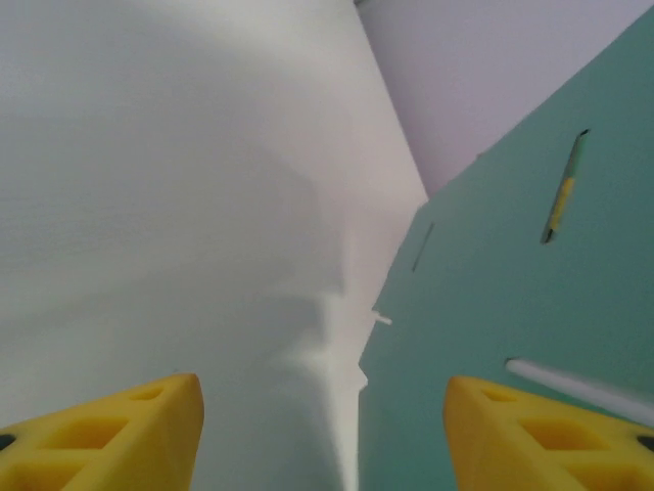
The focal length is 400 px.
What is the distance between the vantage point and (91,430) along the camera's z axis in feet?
0.23

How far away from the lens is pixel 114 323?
0.584 ft

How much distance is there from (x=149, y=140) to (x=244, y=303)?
109 millimetres

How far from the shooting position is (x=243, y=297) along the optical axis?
0.817 ft

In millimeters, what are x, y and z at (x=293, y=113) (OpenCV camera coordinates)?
(-28, -124, 376)

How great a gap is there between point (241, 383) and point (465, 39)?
2.334ft

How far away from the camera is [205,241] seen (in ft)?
0.78

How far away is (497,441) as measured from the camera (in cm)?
6.8

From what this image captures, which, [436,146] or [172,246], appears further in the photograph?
[436,146]

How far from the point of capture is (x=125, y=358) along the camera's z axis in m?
0.18

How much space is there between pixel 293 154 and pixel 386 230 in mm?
172

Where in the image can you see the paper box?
(512, 306)

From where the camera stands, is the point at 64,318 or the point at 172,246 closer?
the point at 64,318

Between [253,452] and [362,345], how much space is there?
151 mm

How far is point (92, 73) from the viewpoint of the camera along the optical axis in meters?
0.21

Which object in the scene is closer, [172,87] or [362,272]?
[172,87]

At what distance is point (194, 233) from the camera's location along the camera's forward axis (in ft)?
0.76

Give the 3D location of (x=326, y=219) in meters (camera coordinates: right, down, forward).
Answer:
(0.002, -0.024, 0.367)
